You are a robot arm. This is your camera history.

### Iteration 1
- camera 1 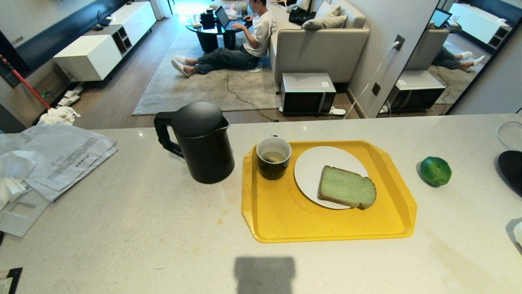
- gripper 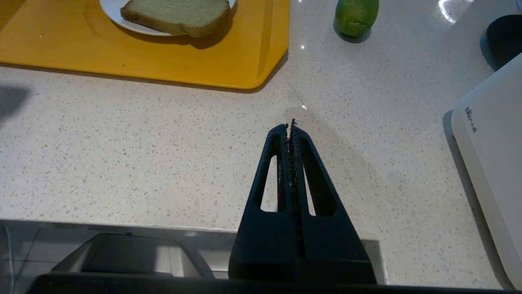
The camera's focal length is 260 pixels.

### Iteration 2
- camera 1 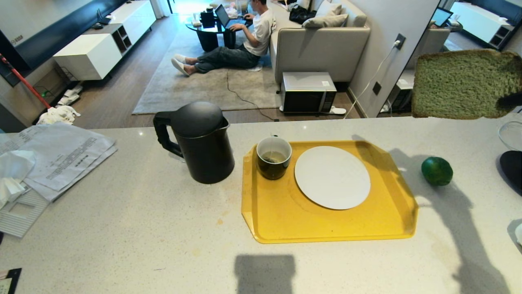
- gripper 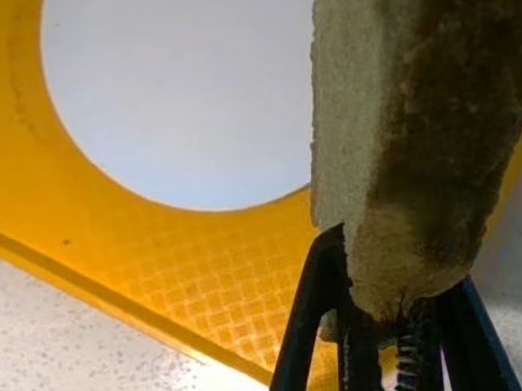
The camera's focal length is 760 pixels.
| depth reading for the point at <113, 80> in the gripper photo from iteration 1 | 34 centimeters. |
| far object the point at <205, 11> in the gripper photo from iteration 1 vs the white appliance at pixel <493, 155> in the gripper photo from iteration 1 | The point at <205, 11> in the gripper photo from iteration 1. |
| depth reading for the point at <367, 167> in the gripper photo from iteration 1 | 31 centimeters. |
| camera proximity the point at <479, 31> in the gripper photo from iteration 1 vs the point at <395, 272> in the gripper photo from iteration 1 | The point at <395, 272> in the gripper photo from iteration 1. |
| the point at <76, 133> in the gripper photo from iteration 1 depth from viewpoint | 30 centimeters. |
